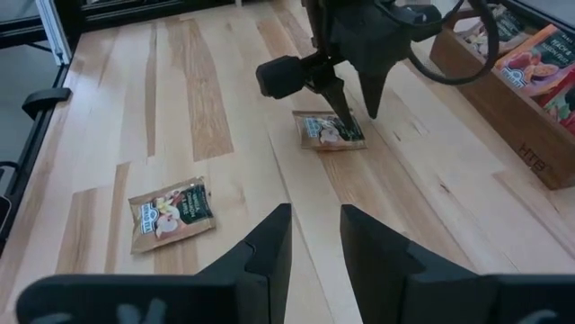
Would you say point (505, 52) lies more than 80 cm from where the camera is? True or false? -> false
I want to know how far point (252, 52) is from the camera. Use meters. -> 0.467 m.
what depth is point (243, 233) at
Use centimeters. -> Maybe 26.8 cm.
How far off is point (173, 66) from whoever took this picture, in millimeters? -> The camera is 457 mm from point (173, 66).
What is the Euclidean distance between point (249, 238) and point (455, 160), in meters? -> approx 0.296 m
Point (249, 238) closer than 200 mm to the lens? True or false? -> true
